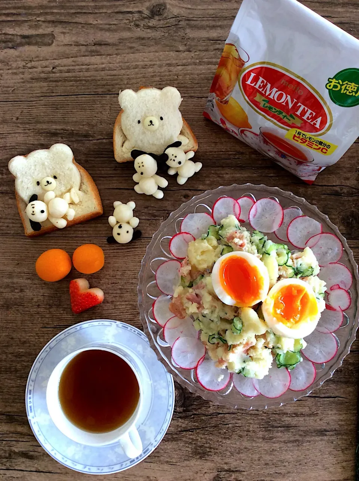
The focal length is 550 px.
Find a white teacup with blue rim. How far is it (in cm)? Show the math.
Location: (89, 437)
Edges: (60, 361), (135, 457)
Span in the image = √((135 - 60)² + (457 - 361)²) = 122 px
Actual span ≈ 10.7 cm
Distance from the camera = focal length · actual span / span in the image = 550 · 10.7 / 122 = 48.2 cm
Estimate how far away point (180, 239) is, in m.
0.484
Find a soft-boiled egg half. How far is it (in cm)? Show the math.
Location: (291, 309)
Edges: (283, 279), (299, 338)
Span in the image = √((299 - 283)² + (338 - 279)²) = 61 px
Actual span ≈ 4.8 cm
Distance from the camera = focal length · actual span / span in the image = 550 · 4.8 / 61 = 43.3 cm
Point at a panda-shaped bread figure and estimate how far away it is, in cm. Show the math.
Location: (123, 224)
Edges: (123, 243), (124, 204)
Span in the image = √((124 - 123)² + (243 - 204)²) = 39 px
Actual span ≈ 3.8 cm
Distance from the camera = focal length · actual span / span in the image = 550 · 3.8 / 39 = 53.6 cm
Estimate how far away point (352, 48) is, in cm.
42.9
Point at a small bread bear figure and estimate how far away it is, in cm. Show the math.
Location: (51, 206)
Edges: (29, 219), (76, 192)
Span in the image = √((76 - 29)² + (219 - 192)²) = 54 px
Actual span ≈ 5.2 cm
Distance from the camera = focal length · actual span / span in the image = 550 · 5.2 / 54 = 53.0 cm
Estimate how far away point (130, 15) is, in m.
0.576
